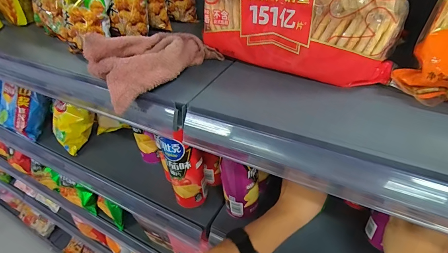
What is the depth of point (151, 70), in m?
0.349
